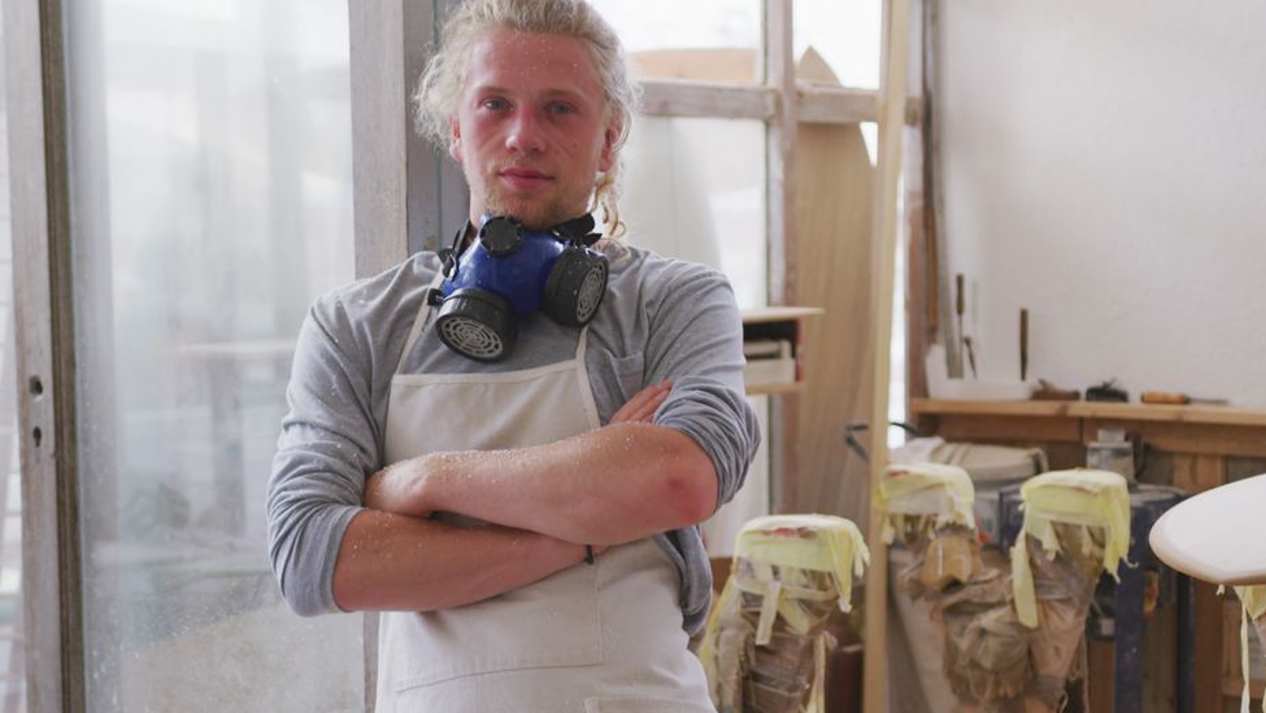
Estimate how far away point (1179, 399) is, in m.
4.764
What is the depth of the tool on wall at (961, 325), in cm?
539.1
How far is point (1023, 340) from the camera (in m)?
5.211
